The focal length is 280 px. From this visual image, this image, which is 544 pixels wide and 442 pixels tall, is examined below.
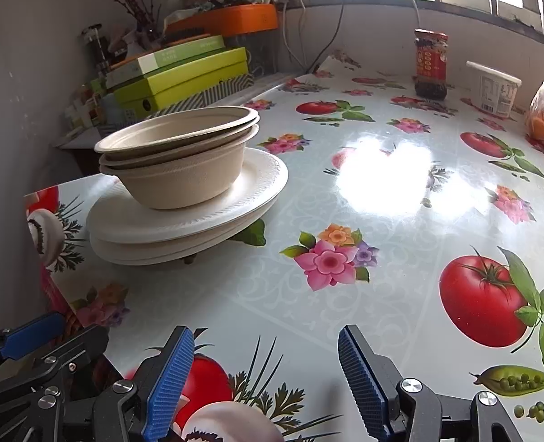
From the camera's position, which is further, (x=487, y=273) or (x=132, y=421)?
(x=487, y=273)

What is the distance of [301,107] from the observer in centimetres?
41.1

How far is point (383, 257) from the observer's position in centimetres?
16.5

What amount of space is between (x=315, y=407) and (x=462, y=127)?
1.308 ft

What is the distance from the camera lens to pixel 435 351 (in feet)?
0.366

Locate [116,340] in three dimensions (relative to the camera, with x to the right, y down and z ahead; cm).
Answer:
(-9.9, 7.3, 14.3)

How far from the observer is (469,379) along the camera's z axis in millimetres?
94

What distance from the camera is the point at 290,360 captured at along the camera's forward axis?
123mm

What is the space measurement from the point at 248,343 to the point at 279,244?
0.242 ft

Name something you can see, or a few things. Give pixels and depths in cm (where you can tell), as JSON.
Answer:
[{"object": "jar", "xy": [430, 64], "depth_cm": 38.8}, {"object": "table", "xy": [400, 232], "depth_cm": 18.0}, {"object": "white tub", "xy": [497, 89]}]

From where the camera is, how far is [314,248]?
18.0 centimetres

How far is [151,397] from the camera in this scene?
6.5 cm

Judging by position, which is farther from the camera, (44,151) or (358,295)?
(44,151)

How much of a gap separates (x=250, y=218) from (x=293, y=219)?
0.039m

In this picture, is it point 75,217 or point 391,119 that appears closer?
point 75,217

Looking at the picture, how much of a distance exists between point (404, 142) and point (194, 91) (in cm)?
41.0

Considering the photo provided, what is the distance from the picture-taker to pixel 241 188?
0.218 m

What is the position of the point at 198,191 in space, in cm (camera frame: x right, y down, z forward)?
(-5.2, -2.2, 19.3)
